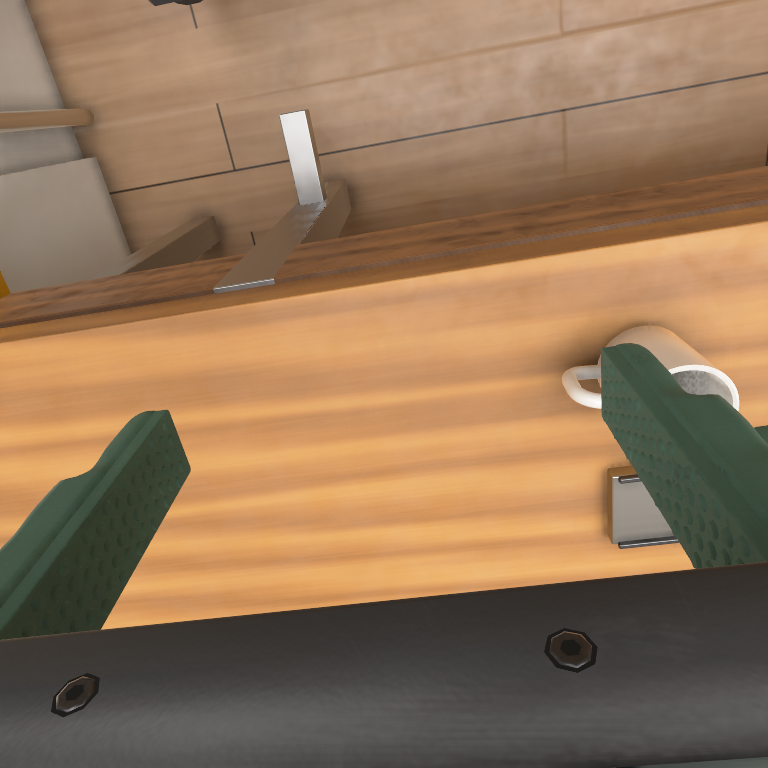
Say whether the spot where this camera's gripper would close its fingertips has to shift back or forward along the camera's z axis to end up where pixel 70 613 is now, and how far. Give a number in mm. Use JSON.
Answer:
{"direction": "back", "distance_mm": 48}

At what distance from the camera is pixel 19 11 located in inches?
39.33

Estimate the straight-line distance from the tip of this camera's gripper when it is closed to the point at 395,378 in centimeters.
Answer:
34.8

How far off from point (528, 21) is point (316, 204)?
518 millimetres

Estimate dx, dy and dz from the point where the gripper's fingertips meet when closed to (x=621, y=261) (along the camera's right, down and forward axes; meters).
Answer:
(0.184, -0.102, 0.298)

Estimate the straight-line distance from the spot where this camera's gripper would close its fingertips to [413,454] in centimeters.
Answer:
38.7

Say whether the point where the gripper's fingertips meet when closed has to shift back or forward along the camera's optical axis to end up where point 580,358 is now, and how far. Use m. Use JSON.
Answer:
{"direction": "forward", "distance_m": 0.335}

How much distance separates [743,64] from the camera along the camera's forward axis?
1029 millimetres

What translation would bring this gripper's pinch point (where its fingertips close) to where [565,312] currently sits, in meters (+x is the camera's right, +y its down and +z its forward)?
(0.147, -0.065, 0.317)

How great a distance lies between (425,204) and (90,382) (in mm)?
806

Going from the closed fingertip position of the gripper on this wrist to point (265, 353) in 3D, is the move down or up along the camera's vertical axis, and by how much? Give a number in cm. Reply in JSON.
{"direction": "up", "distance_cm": 3.3}

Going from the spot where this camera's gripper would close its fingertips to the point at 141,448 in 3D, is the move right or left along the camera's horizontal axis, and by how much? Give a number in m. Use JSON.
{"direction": "left", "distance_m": 0.057}

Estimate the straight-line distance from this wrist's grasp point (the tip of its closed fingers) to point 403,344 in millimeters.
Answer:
337

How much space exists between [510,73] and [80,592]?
3.760 feet

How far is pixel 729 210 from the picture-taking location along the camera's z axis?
477 mm

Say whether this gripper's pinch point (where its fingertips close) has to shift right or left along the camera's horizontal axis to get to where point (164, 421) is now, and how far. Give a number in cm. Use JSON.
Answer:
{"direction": "left", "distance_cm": 5.6}

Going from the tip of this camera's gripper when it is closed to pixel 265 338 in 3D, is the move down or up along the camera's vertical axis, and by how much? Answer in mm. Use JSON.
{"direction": "up", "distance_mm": 45}

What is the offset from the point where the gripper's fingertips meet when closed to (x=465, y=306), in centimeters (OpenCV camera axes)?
(6.6, -7.0, 31.8)

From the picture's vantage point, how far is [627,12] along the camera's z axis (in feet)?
3.280

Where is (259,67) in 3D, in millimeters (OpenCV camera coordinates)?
(-225, -572, 1054)
